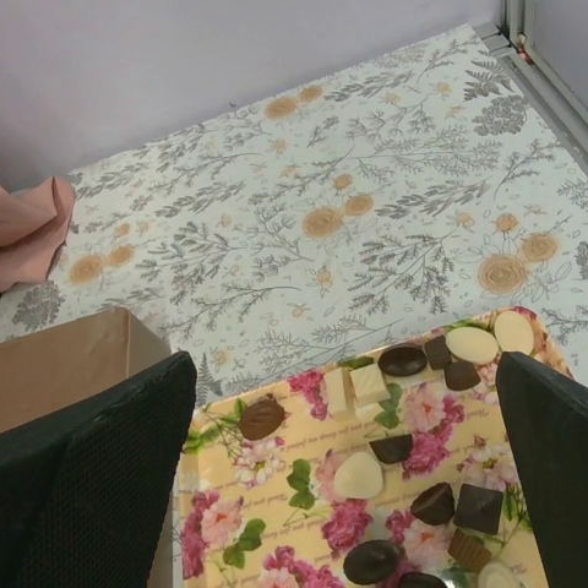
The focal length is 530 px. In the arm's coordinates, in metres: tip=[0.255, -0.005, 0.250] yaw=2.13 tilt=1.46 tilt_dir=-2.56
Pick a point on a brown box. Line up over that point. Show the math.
Brown box: at (4, 385)
Where the gripper would land: (430, 521)
Error right in the picture ≈ -0.322 m
Error up in the picture ≈ 0.104 m
Picture right, in the arm's axes = (cos(yaw), sin(yaw)) = (cos(2.13), sin(2.13)) = (-0.531, 0.848)
Picture up, in the arm's axes = (-sin(yaw), cos(yaw)) = (-0.848, -0.531)
Move = error right × picture right + error up × picture up = -0.322 × (-0.531, 0.848) + 0.104 × (-0.848, -0.531) = (0.083, -0.328) m
Target = tip + move = (0.255, -0.005) + (0.083, -0.328) = (0.338, -0.333) m
Length of the move = √(0.083² + (-0.328)²) = 0.338 m
Already lined up (within 0.02 m)? 0.338 ≥ 0.02, so no
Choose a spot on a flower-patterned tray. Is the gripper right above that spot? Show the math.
Flower-patterned tray: at (271, 532)
Where the gripper would land: (430, 521)
Error right in the picture ≈ -0.113 m
Error up in the picture ≈ 0.000 m
Picture right, in the arm's axes = (cos(yaw), sin(yaw)) = (cos(2.13), sin(2.13)) = (-0.531, 0.848)
Picture up, in the arm's axes = (-sin(yaw), cos(yaw)) = (-0.848, -0.531)
Move = error right × picture right + error up × picture up = -0.113 × (-0.531, 0.848) + 0.000 × (-0.848, -0.531) = (0.060, -0.096) m
Target = tip + move = (0.255, -0.005) + (0.060, -0.096) = (0.315, -0.101) m
Length of the move = √(0.060² + (-0.096)²) = 0.113 m
Lined up (within 0.02 m)? 0.113 ≥ 0.02, so no
